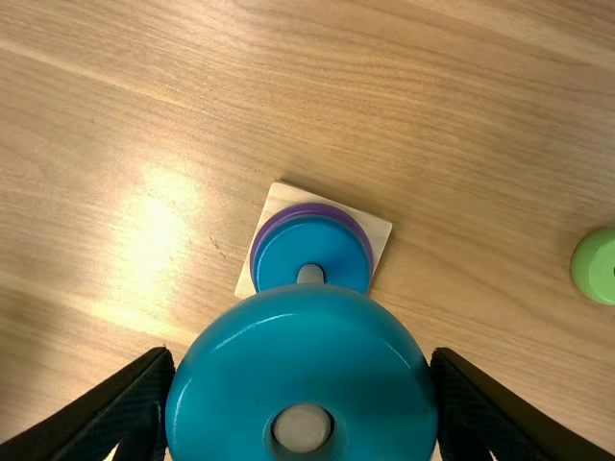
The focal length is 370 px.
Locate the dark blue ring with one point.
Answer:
(332, 252)

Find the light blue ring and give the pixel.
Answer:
(289, 356)

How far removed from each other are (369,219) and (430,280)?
0.234 ft

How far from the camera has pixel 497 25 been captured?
23.9 cm

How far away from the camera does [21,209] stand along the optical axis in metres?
0.269

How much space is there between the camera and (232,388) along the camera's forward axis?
0.077 m

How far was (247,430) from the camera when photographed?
7.8cm

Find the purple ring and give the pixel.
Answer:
[307,207]

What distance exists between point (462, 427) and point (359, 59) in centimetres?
22.9

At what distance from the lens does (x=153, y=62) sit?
0.249 metres

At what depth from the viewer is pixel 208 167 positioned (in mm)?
260

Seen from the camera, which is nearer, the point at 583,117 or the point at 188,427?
the point at 188,427

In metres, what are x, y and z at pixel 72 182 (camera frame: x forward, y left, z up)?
(0.265, 0.164, 0.035)

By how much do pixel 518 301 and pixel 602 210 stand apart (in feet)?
0.277

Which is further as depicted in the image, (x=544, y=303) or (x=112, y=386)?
(x=544, y=303)

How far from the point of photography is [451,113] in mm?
249

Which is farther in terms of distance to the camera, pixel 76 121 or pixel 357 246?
pixel 76 121

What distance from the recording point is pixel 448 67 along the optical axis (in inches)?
9.61

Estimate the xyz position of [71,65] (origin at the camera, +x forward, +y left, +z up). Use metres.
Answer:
(0.251, 0.156, 0.113)

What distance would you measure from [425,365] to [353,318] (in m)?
0.021

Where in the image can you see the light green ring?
[598, 266]

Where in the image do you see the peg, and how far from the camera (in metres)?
(309, 275), 0.198 metres
